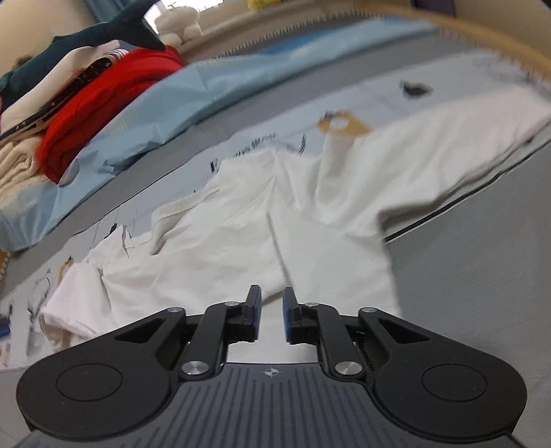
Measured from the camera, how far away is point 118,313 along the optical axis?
29.4 centimetres

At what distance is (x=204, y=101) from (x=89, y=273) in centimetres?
44.2

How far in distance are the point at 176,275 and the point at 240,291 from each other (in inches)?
4.00

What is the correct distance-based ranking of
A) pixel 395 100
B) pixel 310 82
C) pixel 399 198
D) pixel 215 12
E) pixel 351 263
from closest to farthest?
pixel 351 263 < pixel 399 198 < pixel 395 100 < pixel 310 82 < pixel 215 12

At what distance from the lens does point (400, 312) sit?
0.610ft

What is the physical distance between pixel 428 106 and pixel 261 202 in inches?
11.88

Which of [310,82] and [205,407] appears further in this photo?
[310,82]

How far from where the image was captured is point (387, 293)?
19.9 cm

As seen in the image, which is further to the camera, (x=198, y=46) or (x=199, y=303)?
(x=198, y=46)

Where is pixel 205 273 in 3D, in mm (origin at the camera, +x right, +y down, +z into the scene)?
(-80, 55, 285)

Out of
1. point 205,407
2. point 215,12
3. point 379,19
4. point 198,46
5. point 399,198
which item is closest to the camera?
point 205,407

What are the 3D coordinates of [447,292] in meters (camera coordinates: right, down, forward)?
(0.144, 0.056, 0.179)

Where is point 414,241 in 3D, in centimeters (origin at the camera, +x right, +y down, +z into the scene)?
(13.0, 1.6, 21.9)

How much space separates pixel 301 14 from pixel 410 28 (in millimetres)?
591

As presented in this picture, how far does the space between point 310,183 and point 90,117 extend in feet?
2.196

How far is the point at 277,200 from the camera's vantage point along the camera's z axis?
12.12 inches

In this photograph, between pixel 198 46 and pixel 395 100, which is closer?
pixel 395 100

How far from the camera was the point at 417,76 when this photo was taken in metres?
0.395

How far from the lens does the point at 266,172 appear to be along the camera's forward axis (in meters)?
0.346

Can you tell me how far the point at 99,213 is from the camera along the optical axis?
1.701 ft

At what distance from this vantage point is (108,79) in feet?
1.784

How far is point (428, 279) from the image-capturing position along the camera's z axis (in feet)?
0.632

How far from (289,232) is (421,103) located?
1.007ft
